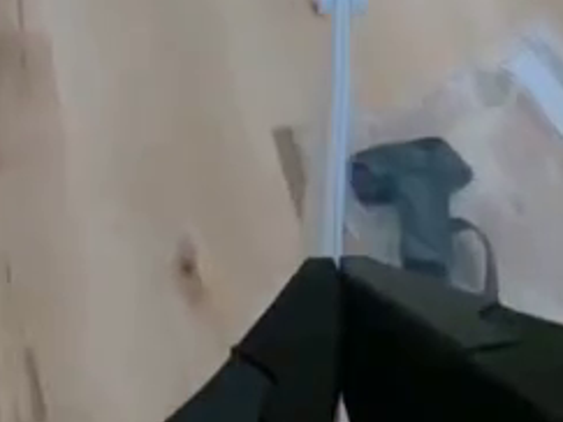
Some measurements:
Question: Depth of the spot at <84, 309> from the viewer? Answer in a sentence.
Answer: It's 30.4 centimeters away.

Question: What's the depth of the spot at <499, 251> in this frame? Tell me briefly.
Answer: Maybe 33.9 centimeters.

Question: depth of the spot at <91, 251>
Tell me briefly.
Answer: 31.1 centimeters.

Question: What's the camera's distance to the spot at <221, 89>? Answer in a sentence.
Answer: The depth is 34.1 centimeters.

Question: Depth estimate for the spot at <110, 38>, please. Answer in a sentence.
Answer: It's about 34.0 centimeters away.

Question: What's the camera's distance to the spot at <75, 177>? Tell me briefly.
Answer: Estimated at 31.9 centimeters.

